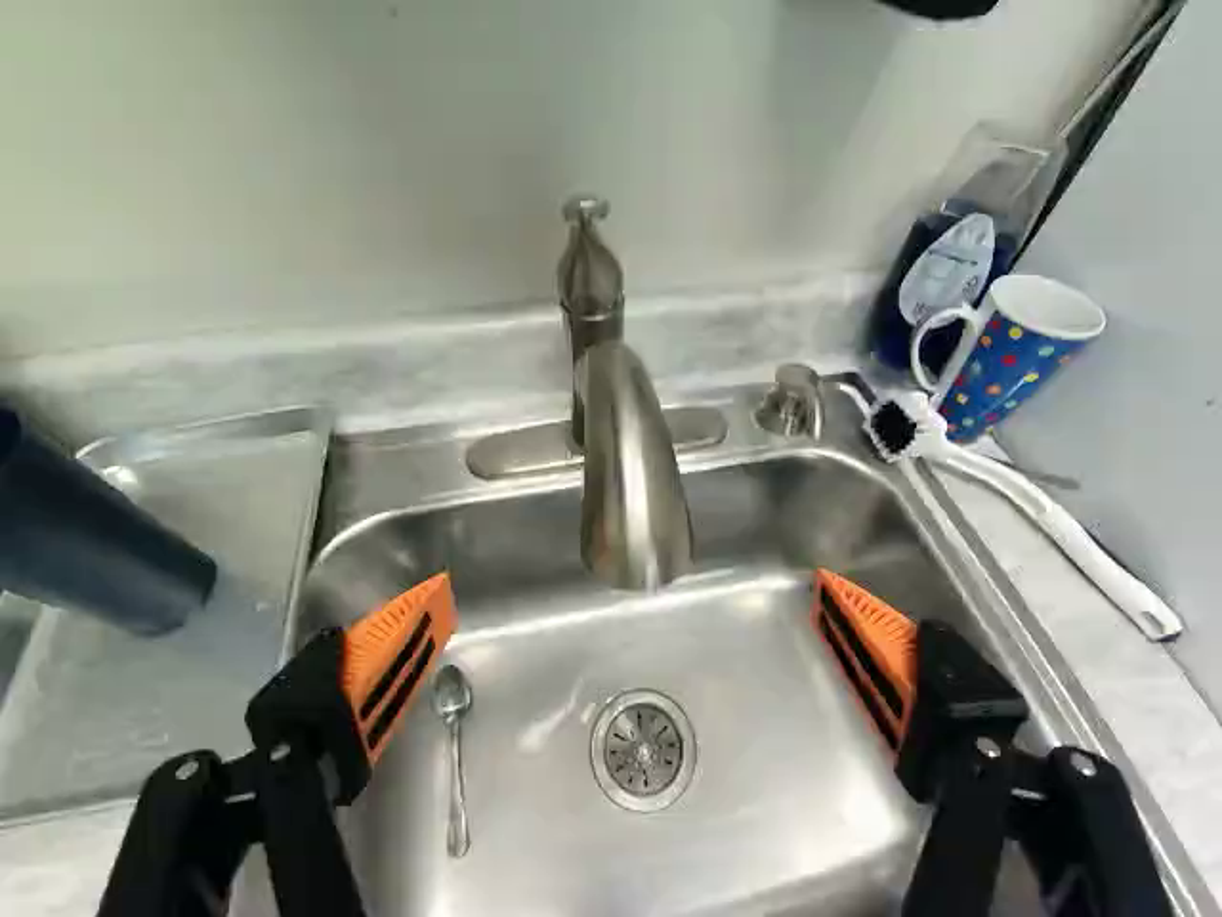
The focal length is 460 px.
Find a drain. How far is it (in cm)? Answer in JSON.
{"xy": [642, 740], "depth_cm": 51.4}
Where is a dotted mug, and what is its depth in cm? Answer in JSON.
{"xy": [1028, 325], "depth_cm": 36.2}
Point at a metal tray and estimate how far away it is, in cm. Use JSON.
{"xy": [117, 679], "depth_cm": 32.5}
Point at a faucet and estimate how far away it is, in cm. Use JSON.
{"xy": [634, 505], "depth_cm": 19.7}
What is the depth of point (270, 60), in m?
0.276
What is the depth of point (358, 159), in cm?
32.8
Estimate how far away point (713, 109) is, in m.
0.348
